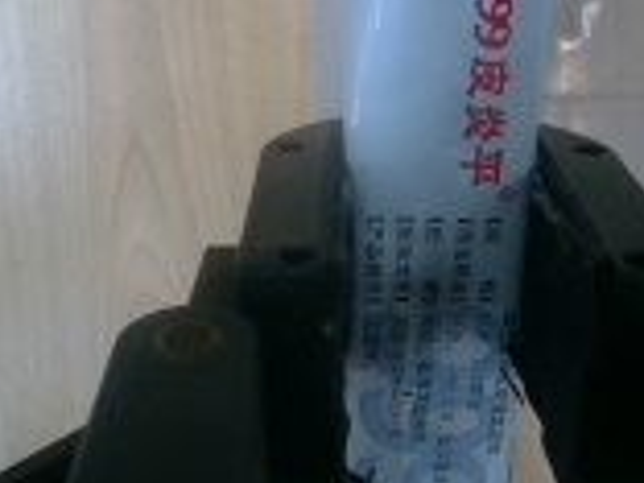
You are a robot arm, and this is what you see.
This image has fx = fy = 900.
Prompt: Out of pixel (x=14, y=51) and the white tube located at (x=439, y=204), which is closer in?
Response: the white tube located at (x=439, y=204)

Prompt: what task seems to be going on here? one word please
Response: grasping

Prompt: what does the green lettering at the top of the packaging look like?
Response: the lettering there is red, not green

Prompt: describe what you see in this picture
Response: a pale tube with red chinese characters and small dark print sits between two black gripper jaws, with a light wood-grain surface behind it.

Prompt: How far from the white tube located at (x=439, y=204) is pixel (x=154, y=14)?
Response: 0.17 m

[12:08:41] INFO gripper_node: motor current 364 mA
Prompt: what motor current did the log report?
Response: the log reported a motor current of 364 mA.

